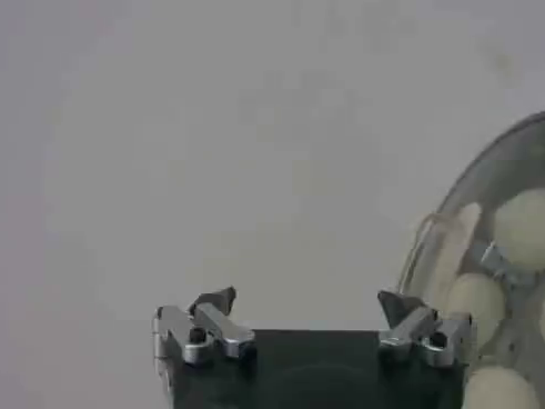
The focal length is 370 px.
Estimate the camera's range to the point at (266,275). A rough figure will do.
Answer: 62 centimetres.
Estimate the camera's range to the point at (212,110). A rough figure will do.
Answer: 62 centimetres.
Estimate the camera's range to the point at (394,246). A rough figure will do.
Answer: 61 centimetres.
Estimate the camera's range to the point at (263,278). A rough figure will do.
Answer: 62 centimetres.
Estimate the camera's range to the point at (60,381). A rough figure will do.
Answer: 65 centimetres.
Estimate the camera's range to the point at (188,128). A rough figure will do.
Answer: 62 centimetres.
